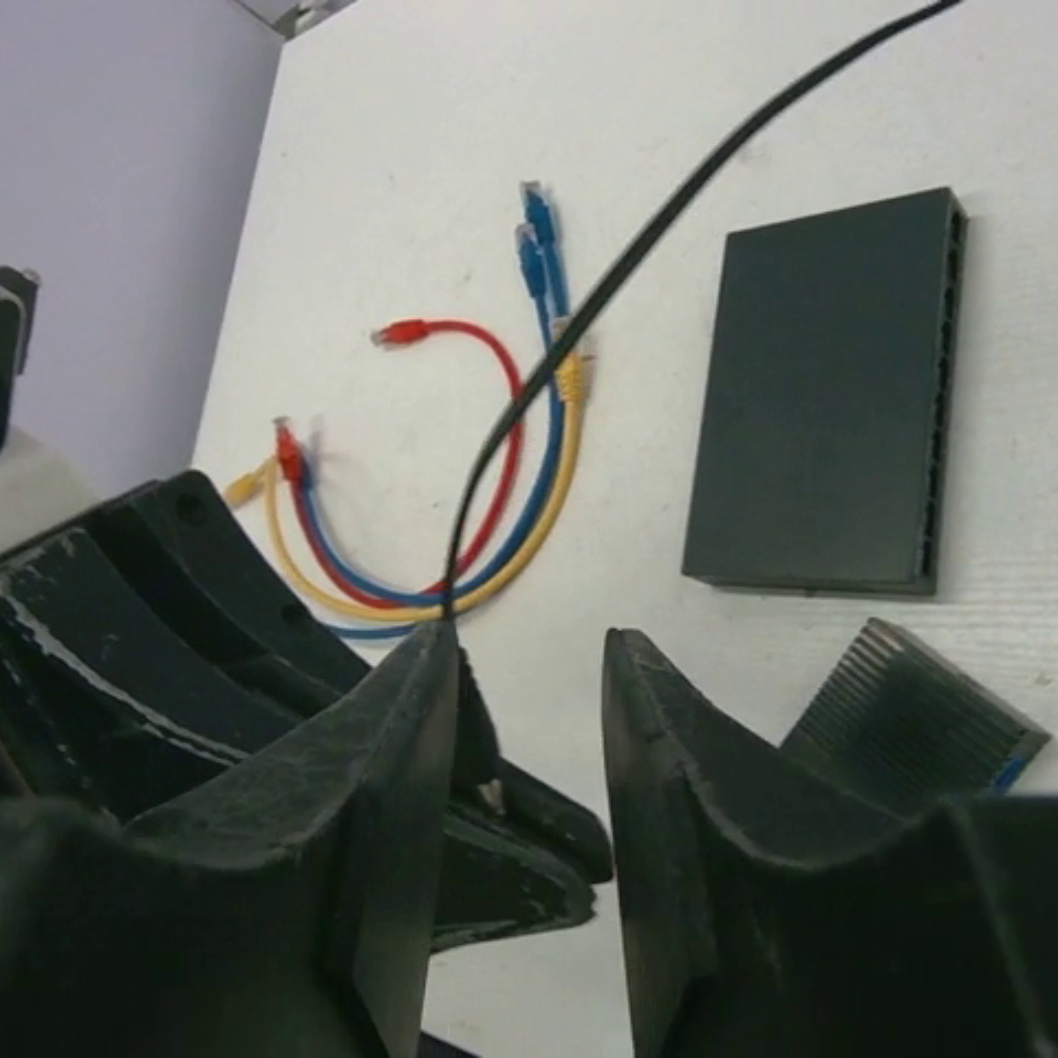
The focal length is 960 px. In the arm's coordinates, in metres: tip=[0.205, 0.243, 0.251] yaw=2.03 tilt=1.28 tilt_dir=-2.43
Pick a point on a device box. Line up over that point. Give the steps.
Device box: at (816, 497)
Going straight down, the gripper lands at: (974, 744)
Gap right in the picture ≈ -0.047 m
Gap up in the picture ≈ 0.098 m
Picture right, in the arm's axes = (cos(yaw), sin(yaw)) = (cos(2.03), sin(2.03)) = (-0.443, 0.896)
Picture up, in the arm's axes = (-sin(yaw), cos(yaw)) = (-0.896, -0.443)
Move = gap right × picture right + gap up × picture up = -0.047 × (-0.443, 0.896) + 0.098 × (-0.896, -0.443) = (-0.067, -0.086) m
New position = tip + move = (0.205, 0.243) + (-0.067, -0.086) = (0.138, 0.157) m
Distance to move = √((-0.067)² + (-0.086)²) = 0.109 m
Lined up before the move (within 0.02 m)? 0.109 ≥ 0.02, so no
